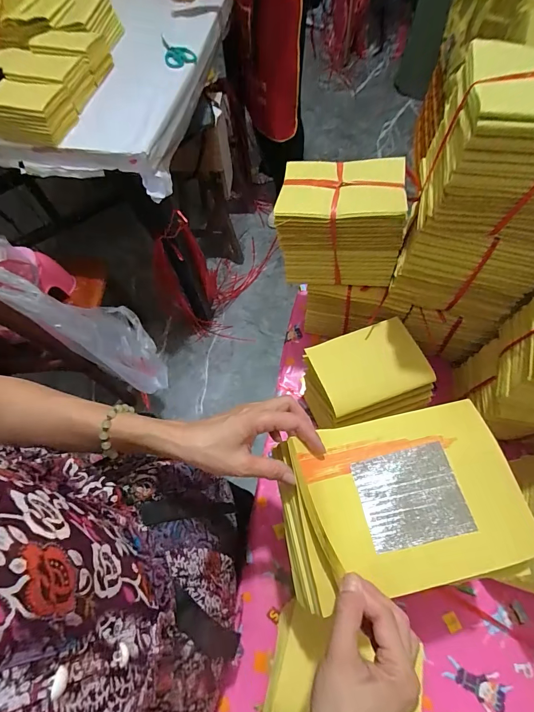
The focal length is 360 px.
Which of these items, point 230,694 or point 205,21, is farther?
point 205,21

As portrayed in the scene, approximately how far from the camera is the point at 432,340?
60.6cm

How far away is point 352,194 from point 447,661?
2.065 ft

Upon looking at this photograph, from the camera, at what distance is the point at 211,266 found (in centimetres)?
171.7

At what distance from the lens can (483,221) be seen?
1.276ft

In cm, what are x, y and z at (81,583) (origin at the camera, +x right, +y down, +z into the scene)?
(-10.6, 13.0, 20.3)

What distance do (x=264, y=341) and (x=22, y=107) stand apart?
1.01 m

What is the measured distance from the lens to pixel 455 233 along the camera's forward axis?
412 millimetres

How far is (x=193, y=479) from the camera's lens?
1.510ft

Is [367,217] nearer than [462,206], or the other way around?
[462,206]

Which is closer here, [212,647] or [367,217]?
[212,647]

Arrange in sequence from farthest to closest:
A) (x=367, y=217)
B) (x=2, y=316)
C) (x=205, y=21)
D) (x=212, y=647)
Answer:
1. (x=205, y=21)
2. (x=2, y=316)
3. (x=367, y=217)
4. (x=212, y=647)

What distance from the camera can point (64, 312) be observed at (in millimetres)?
826

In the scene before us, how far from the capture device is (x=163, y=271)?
55.85 inches

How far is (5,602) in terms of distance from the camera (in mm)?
164

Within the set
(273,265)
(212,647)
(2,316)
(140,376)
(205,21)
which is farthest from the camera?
(273,265)

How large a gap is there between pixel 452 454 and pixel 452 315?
9.46 inches

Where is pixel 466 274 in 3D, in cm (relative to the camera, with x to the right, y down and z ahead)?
(25.8, -10.6, 46.1)

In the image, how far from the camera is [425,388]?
52.8 cm

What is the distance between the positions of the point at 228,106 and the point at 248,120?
100 mm

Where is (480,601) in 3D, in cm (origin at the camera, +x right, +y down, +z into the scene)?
(29.9, 34.3, 49.8)

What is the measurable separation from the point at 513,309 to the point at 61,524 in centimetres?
55.9

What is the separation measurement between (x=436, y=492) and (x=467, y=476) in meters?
0.04
